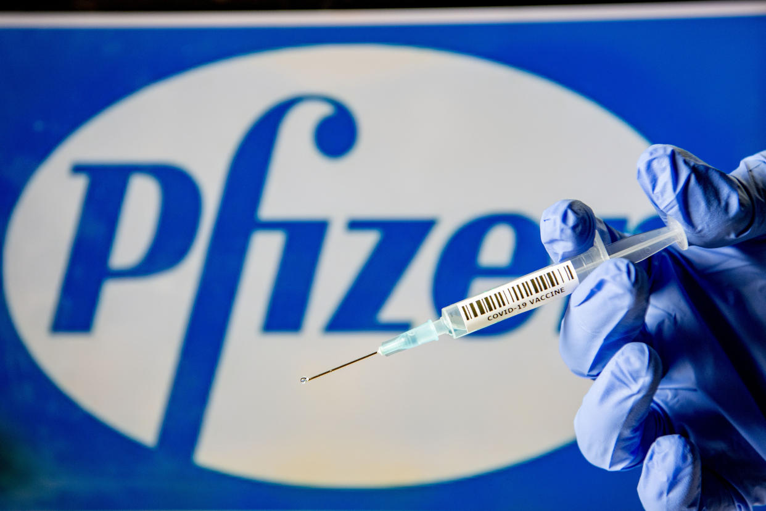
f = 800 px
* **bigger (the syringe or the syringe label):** the syringe
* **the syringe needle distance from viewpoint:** 25 centimetres
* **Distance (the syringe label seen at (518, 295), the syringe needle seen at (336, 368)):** 6 centimetres
